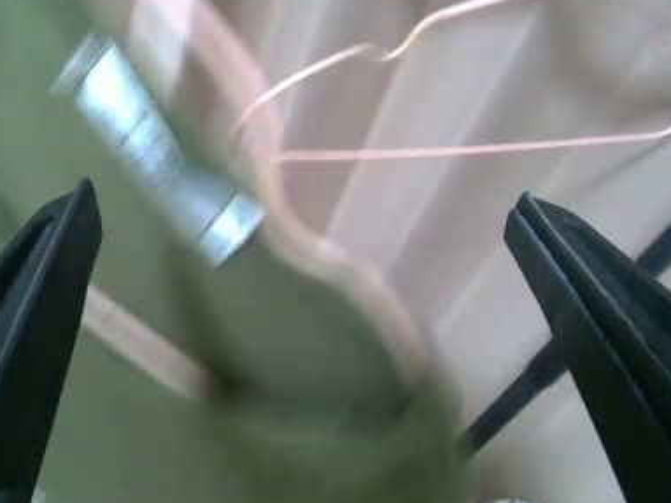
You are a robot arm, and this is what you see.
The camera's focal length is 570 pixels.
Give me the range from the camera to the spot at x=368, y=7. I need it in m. The distance from the camera to the spot at x=368, y=7 comes out to 0.59 meters.
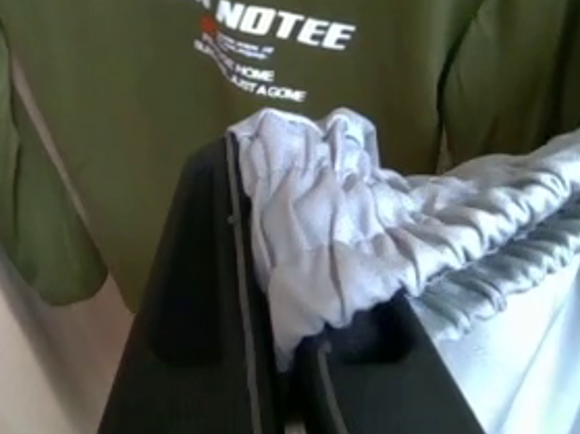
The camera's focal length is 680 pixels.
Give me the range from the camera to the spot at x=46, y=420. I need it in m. The distance from the camera to the spot at x=46, y=420 comes out to 0.73 meters.
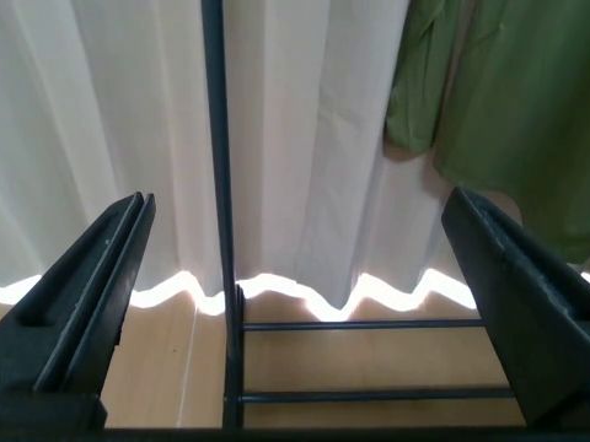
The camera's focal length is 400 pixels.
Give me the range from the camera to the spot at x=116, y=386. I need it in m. The distance from the camera to the spot at x=116, y=386 comes out to 0.82 meters.
